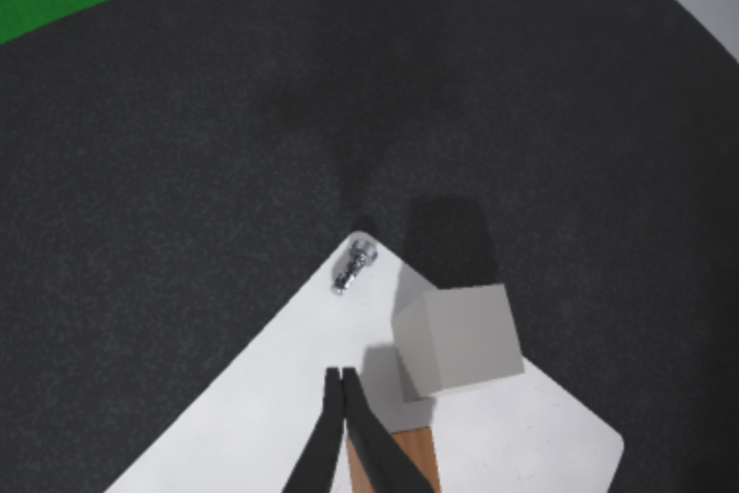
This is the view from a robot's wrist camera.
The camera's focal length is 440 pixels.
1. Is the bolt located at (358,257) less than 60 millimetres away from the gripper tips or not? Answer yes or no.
no
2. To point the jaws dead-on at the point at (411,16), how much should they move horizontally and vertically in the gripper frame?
88 millimetres to the right and 199 millimetres up
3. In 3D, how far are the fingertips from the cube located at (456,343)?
63 millimetres
